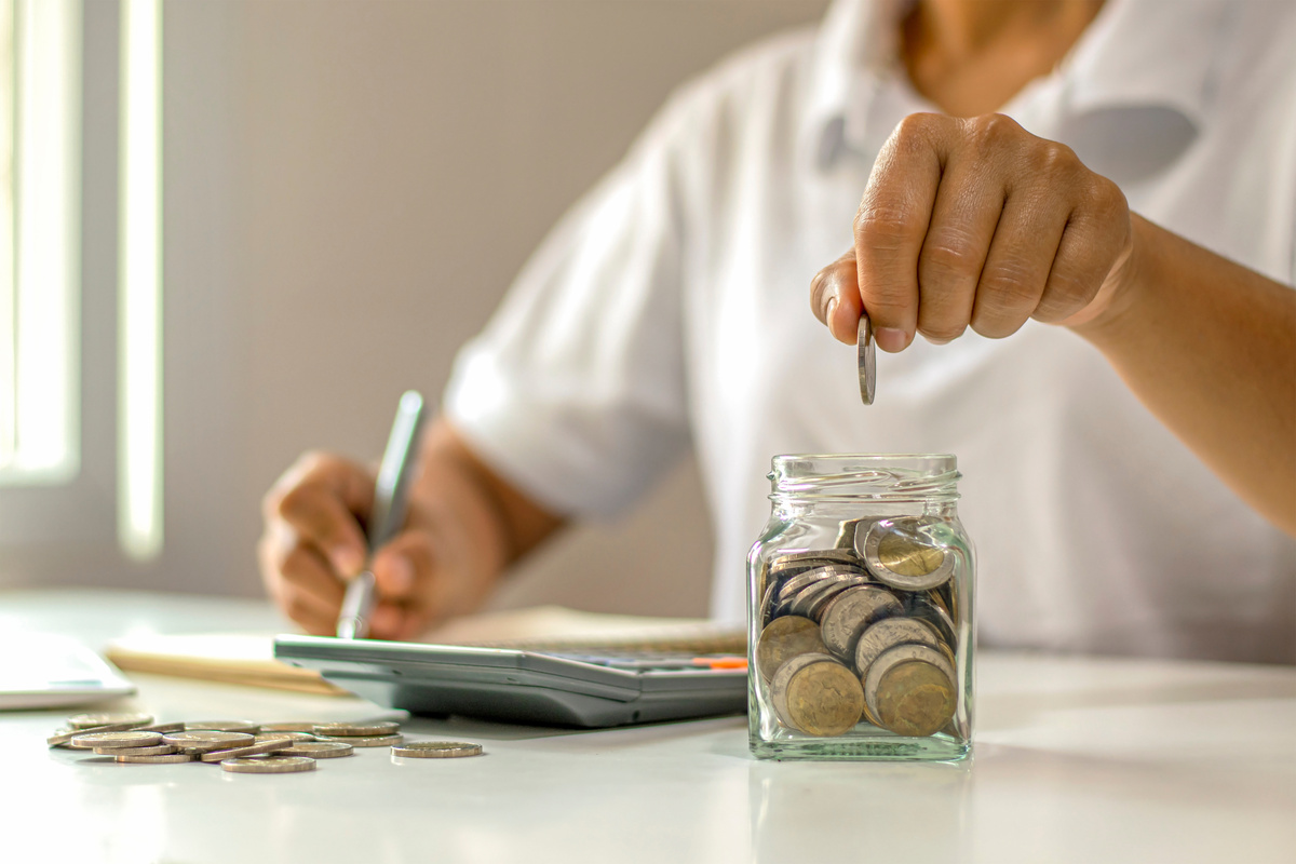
The distance between the lens and the pen at pixel (383, 512) is 84.1 centimeters.
Measured across, the glass jar at pixel (862, 611) comes to 6.0 centimeters.
The actual length of the pile of coins at pixel (240, 741) is close to 12.1 centimeters.
